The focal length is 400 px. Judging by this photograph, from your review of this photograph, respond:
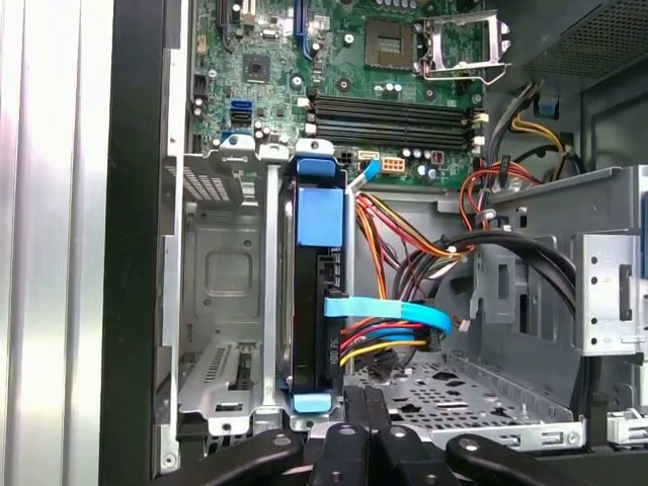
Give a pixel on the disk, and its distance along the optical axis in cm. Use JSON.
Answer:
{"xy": [316, 217], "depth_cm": 18.5}

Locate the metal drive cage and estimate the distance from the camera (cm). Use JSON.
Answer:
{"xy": [219, 263], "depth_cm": 33.1}

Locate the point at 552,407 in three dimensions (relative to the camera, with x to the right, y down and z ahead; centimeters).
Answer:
(12.4, 8.6, 21.5)

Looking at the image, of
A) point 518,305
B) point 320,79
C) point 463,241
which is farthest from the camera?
point 518,305

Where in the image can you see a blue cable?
(395, 313)

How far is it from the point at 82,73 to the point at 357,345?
0.310m

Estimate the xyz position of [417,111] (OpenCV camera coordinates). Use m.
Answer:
(0.081, -0.117, 0.344)

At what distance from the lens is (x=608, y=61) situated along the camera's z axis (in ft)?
1.038

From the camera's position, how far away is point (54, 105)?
316 millimetres

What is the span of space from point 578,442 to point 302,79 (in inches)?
12.11

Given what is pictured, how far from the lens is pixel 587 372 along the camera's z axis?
22.1 cm

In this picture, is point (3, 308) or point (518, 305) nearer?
point (3, 308)

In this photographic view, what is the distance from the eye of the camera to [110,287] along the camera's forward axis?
15.4 centimetres

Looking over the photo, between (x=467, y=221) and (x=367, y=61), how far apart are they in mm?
162

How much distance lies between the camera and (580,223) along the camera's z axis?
0.247m

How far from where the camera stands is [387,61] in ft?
1.134

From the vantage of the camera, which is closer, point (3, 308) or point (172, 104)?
point (172, 104)

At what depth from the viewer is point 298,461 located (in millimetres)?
106

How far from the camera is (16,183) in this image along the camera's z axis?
0.310 m

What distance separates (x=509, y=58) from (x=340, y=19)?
14.7cm
